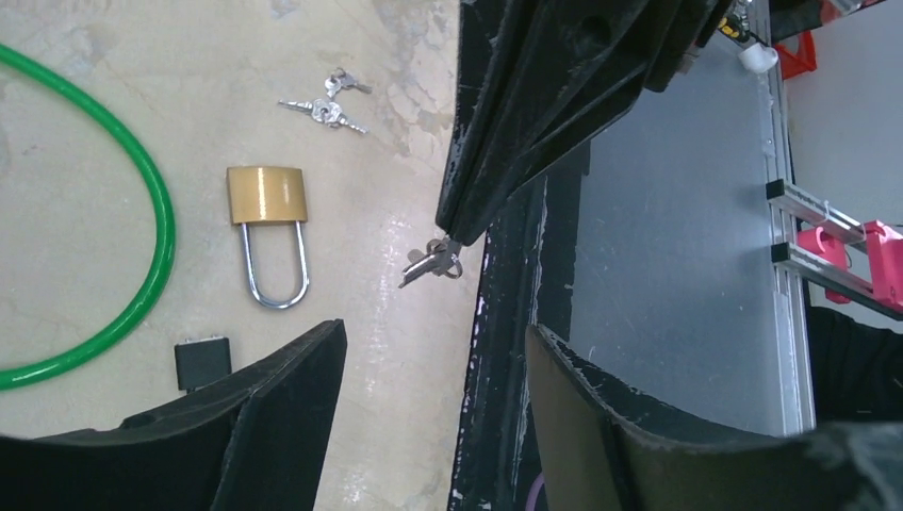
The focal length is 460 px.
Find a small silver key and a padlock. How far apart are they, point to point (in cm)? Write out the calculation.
Small silver key: at (340, 82), depth ≈ 42.8 cm
Padlock: at (267, 201), depth ≈ 35.6 cm
Offset across the image ≈ 12.7 cm
Depth offset = 42.8 - 35.6 = 7.2 cm
Total distance = sqrt(offset across the image^2 + depth offset^2) = sqrt(12.7^2 + 7.2^2) = 14.6 cm
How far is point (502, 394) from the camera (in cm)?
43.4
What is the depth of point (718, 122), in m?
0.732
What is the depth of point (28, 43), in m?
0.319
